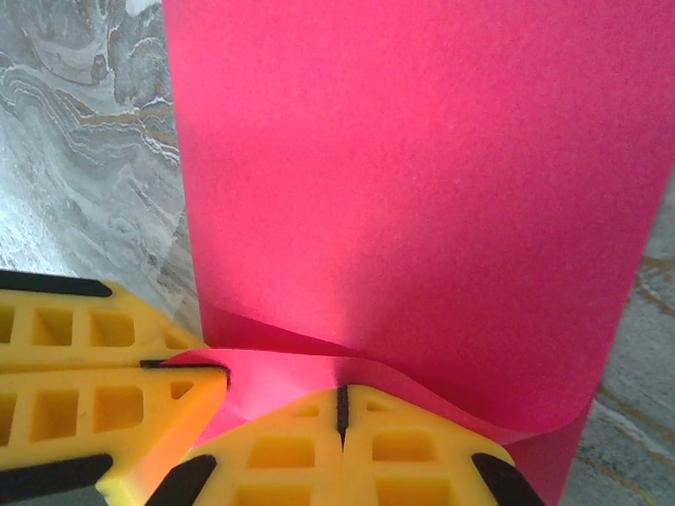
> The spot at 623,15 vs the spot at 66,92: is the first one nearer the camera? Return a boolean.
true
> Report the depth value at the spot at 249,119. (Unit: centimetres)
The z-distance from the camera to the spot at 249,119 is 8.8 centimeters.
> is the camera less than 4 centimeters away from the spot at 159,116
Return a boolean.
false
> Compute the norm of the vector from the spot at 325,468 to the spot at 249,119. (Unit: centimetres)
Between the spot at 325,468 and the spot at 249,119, the distance is 6.8 centimeters.
> Which lies at the greater depth: the spot at 47,391 or the spot at 325,468?
Comparing how far the spot at 47,391 and the spot at 325,468 are from the camera, the farther is the spot at 47,391.
> What's the length of the vector from the spot at 66,92 to the spot at 47,391 (centimetres)?
The spot at 47,391 lies at a distance from the spot at 66,92 of about 9.5 centimeters.
